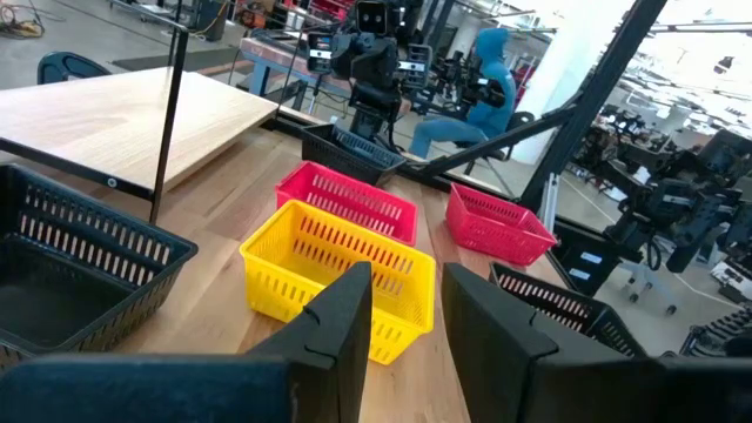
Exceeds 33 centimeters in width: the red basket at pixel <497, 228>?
no

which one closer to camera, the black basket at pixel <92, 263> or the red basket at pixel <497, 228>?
the black basket

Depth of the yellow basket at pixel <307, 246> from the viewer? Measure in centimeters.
about 38 centimeters

